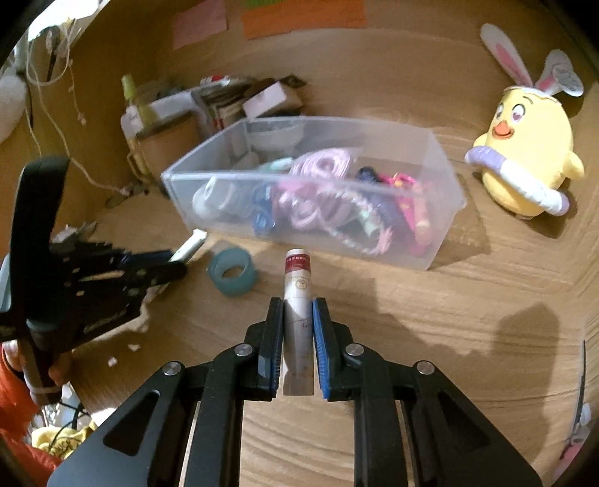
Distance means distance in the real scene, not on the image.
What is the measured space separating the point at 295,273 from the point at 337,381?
7.1 centimetres

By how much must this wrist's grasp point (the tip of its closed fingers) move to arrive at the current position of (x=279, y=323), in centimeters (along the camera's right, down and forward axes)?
(-0.8, -0.4, -3.3)

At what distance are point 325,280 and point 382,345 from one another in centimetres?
6.9

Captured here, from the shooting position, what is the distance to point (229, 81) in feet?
0.849

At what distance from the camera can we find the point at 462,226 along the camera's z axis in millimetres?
203

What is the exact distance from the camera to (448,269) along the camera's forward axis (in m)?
0.170

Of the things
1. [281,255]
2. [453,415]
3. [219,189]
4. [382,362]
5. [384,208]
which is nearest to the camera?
[453,415]

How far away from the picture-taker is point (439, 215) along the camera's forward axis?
13.0cm

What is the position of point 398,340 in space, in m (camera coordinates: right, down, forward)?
(0.070, 0.063, 0.138)

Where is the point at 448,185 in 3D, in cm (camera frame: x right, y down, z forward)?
(11.8, -4.8, 14.5)

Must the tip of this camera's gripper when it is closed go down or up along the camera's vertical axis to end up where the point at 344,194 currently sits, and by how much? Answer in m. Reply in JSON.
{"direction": "up", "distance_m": 0.072}

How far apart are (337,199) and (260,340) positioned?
0.351 feet

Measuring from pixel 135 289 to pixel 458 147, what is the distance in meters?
0.459

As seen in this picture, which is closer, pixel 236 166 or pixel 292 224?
pixel 292 224

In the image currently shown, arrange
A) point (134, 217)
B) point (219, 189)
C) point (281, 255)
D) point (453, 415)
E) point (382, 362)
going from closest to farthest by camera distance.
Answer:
1. point (453, 415)
2. point (382, 362)
3. point (219, 189)
4. point (281, 255)
5. point (134, 217)

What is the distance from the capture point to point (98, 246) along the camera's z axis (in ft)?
0.498

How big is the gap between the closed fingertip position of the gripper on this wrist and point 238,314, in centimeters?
6.1

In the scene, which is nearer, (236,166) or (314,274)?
(314,274)

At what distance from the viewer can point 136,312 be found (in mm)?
140

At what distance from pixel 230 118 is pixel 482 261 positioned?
1.251 ft

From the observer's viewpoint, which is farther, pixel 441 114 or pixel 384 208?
pixel 441 114

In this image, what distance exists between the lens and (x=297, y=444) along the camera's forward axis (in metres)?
0.098

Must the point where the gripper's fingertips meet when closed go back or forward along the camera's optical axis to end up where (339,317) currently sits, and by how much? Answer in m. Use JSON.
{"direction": "forward", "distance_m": 0.028}

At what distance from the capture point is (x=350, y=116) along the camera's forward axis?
0.333 meters

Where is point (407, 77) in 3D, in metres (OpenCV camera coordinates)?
(0.169, -0.258, 0.247)

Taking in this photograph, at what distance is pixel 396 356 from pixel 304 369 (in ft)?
0.233

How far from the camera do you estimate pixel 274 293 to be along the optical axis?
178 mm
